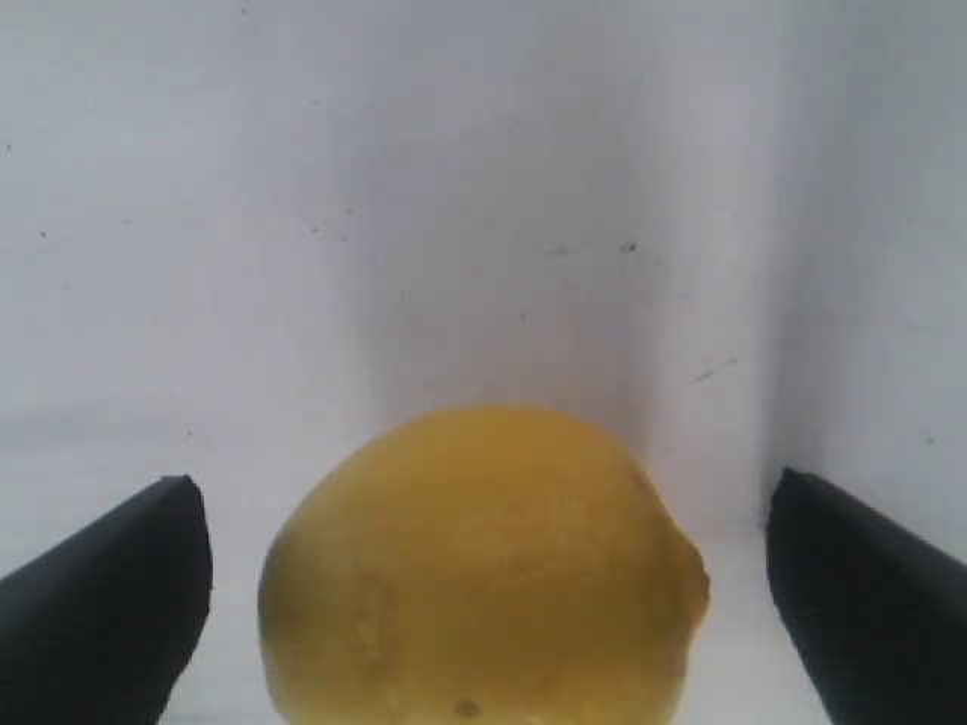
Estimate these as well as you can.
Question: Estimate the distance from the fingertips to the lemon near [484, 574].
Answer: 0.031 m

